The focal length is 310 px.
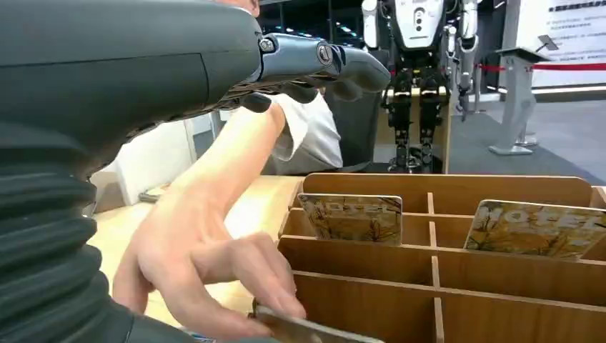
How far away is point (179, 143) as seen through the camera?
0.695 metres

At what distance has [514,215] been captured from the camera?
13.1 cm

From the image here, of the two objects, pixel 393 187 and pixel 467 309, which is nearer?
pixel 467 309

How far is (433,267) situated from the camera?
15.9 cm

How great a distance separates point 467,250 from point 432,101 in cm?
204.4

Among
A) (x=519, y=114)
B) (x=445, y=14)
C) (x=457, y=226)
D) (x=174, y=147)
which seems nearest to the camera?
(x=457, y=226)

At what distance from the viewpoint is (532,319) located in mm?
136

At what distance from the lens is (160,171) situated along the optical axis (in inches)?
25.75

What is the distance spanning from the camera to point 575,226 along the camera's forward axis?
12.7 centimetres

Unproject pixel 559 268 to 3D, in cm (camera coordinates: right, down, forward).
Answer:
(12.1, 4.5, 14.5)

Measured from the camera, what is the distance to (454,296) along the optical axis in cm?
14.3

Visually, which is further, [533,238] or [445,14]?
[445,14]

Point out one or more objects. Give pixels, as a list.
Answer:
- patterned card [314, 329]

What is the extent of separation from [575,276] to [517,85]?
128.26 inches

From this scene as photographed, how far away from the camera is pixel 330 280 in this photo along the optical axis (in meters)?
0.162

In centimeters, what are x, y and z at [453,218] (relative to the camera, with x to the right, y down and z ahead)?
(8.6, 2.6, 17.6)

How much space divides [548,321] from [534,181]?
82 mm

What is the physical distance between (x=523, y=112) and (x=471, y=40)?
1468 mm
